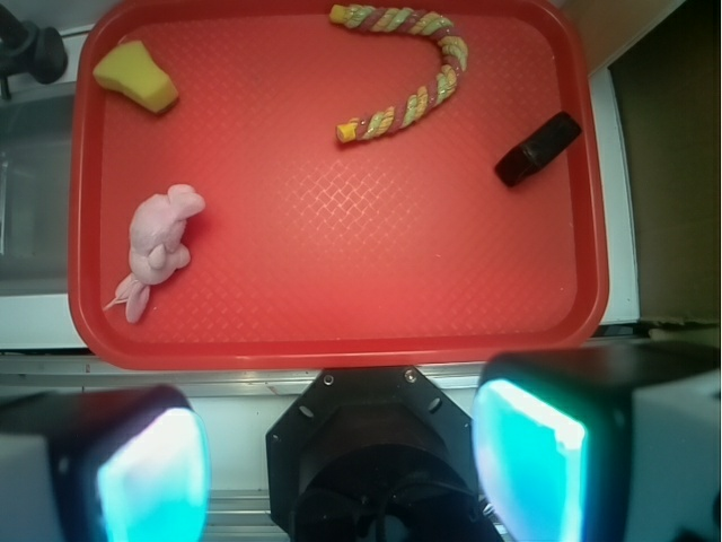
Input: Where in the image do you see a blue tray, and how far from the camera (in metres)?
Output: I don't see any blue tray in this image.
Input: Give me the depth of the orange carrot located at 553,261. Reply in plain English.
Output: I can't tell, because I don't see any orange carrot.
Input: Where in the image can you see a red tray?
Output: 340,338
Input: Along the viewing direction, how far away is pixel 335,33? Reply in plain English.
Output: That's 0.291 meters.
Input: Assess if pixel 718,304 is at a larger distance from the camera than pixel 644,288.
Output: no
